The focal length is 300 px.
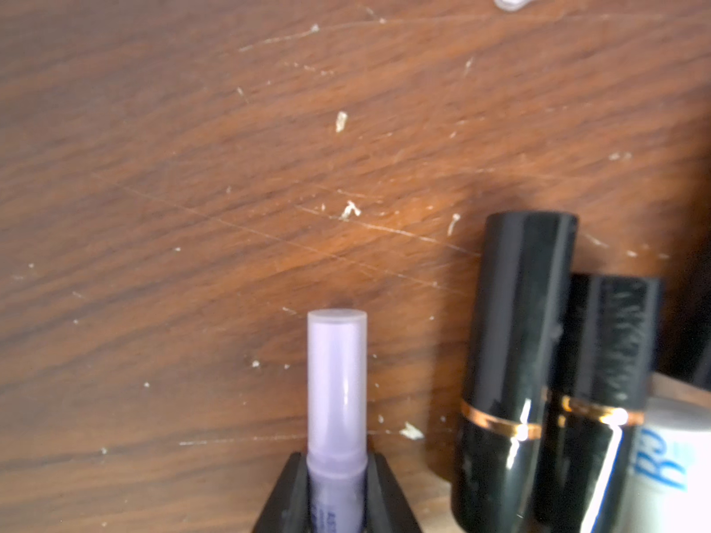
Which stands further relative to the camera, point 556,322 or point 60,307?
point 60,307

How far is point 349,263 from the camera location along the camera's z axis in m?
0.09

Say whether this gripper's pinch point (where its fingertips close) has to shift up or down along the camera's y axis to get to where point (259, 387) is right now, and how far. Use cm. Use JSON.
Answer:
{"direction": "up", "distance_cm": 2.0}

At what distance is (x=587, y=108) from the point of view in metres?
0.09

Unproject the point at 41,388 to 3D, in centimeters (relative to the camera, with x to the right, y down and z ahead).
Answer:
(-11.3, 4.1, 9.6)

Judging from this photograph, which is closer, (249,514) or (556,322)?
(556,322)

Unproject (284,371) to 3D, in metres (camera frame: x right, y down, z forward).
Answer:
(-0.023, 0.032, 0.093)

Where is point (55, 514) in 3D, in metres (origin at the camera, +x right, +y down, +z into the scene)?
(-0.113, 0.087, 0.098)

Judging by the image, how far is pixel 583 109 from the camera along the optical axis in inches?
3.54

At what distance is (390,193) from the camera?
92 millimetres

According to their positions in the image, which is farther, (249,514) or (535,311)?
(249,514)

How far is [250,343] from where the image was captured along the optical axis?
0.307ft

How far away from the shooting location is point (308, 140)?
0.09 metres

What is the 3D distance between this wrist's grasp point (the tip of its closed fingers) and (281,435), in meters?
0.02

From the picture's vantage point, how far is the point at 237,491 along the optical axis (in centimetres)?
9.5

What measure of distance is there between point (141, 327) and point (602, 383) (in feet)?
0.43

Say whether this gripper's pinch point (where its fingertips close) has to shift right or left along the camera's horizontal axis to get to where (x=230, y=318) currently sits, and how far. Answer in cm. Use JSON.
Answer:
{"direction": "left", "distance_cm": 3.4}

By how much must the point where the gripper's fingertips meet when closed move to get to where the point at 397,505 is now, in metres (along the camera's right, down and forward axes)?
(0.017, -0.006, -0.024)

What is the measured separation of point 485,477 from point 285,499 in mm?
50

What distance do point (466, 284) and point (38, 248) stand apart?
14.1cm

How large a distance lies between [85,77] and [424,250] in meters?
0.12

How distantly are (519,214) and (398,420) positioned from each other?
2.53 inches

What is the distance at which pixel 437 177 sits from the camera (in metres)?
0.09

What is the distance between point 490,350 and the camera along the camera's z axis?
0.08 m
